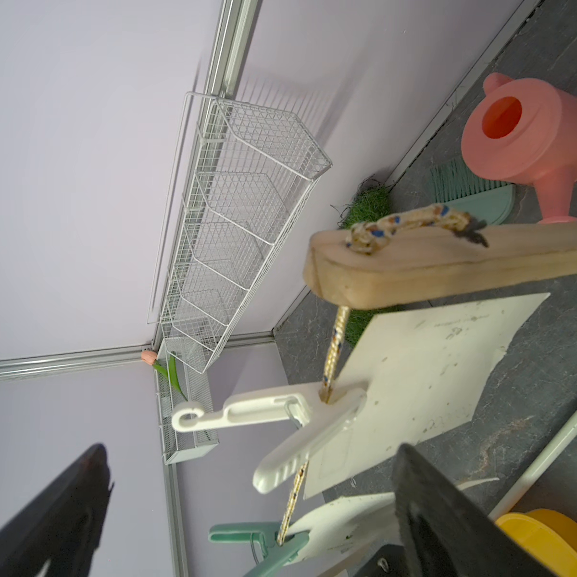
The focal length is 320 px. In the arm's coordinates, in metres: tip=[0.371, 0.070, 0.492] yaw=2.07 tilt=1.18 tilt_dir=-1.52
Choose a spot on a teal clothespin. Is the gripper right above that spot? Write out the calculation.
Teal clothespin: at (272, 554)
Going straight down, the gripper lands: right of the picture
Gap right in the picture ≈ -0.073 m
Gap up in the picture ≈ -0.103 m
Picture right, in the arm's axes = (cos(yaw), sin(yaw)) = (cos(2.07), sin(2.07)) = (-0.479, 0.878)
Picture up, in the arm's axes = (-sin(yaw), cos(yaw)) = (-0.878, -0.479)
Move = gap right * picture right + gap up * picture up = -0.073 * (-0.479, 0.878) + (-0.103) * (-0.878, -0.479) = (0.125, -0.015) m
New position = tip + move = (0.371, 0.070) + (0.125, -0.015) = (0.496, 0.055) m
Length of the move = sqrt(0.125^2 + (-0.015)^2) = 0.126 m
Lined up (within 0.02 m)? 0.126 >= 0.02, so no
